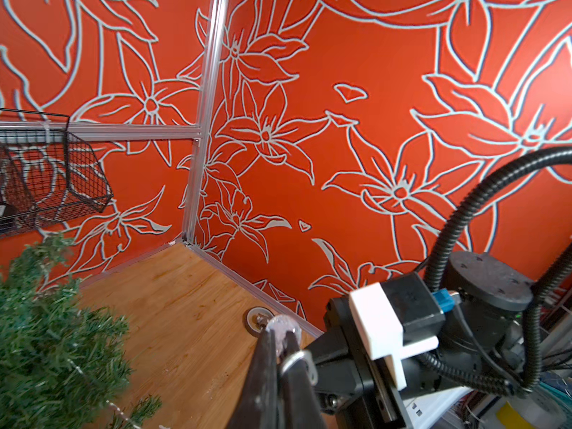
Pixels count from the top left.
Measured from the camera, the point at (350, 216) is six hundred seventy millimetres away.
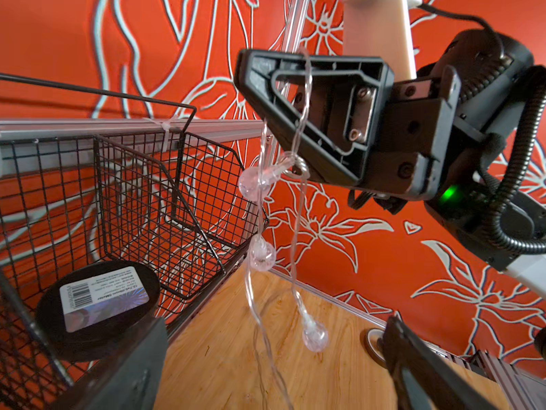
Measured from the camera, the point at (90, 350) is one hundred sixty-six millimetres away.
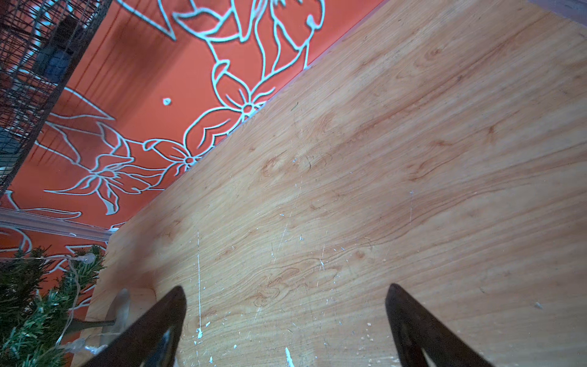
Measured from the camera, the point at (438, 222) is one hundred ninety-six millimetres away.
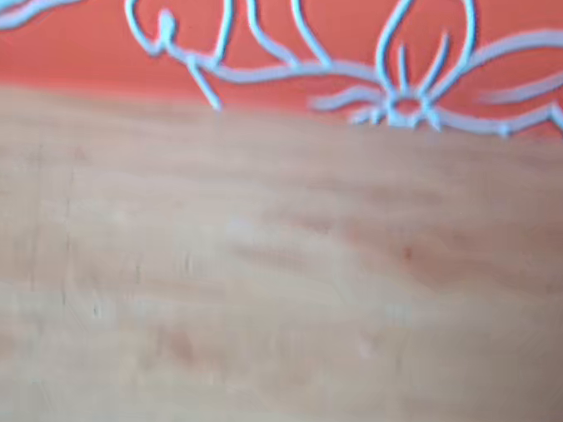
Measured from the camera, the point at (522, 325) is three hundred thirty-six millimetres away.
